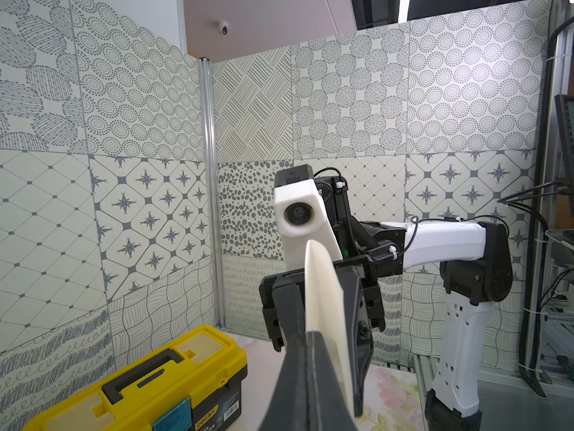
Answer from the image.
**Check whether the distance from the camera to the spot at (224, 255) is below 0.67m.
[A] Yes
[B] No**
B

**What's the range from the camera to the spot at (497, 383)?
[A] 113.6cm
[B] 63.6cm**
B

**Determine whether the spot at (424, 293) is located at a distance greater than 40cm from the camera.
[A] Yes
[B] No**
A

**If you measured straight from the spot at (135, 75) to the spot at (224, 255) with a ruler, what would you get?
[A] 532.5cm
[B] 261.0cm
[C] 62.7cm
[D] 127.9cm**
C

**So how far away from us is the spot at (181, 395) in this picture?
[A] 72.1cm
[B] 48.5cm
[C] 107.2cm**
B

